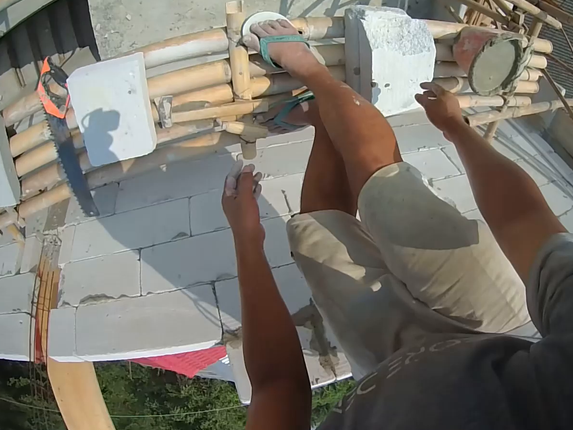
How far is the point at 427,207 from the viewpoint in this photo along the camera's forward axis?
0.39m

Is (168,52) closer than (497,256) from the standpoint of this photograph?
No

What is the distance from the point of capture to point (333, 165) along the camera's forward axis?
61.8 centimetres

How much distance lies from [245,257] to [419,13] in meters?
2.58

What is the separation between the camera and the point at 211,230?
1069mm

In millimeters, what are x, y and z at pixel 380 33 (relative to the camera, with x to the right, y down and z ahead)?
(207, -435, 583)

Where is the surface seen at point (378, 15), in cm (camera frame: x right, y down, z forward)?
(20.3, -48.5, 57.3)

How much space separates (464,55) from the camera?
0.71 metres

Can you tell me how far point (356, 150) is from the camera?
47.5 cm

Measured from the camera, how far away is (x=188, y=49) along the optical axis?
0.61 metres

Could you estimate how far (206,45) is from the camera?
623 mm

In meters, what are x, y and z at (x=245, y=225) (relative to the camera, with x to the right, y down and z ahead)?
(-0.072, 0.018, 0.506)

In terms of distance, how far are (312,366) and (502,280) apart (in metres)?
0.57

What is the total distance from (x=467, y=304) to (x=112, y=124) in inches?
31.89

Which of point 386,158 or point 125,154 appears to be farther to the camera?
point 125,154

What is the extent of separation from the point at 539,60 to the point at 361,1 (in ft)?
5.29

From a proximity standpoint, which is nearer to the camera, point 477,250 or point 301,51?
point 477,250

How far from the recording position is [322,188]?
2.013 ft

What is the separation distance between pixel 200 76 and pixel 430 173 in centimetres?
98.9

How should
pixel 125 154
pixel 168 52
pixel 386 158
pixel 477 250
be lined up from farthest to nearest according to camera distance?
pixel 125 154 → pixel 168 52 → pixel 386 158 → pixel 477 250

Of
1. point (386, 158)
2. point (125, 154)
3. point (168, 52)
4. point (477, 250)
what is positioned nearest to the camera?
point (477, 250)

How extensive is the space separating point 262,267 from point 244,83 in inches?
19.41

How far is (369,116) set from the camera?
19.09 inches
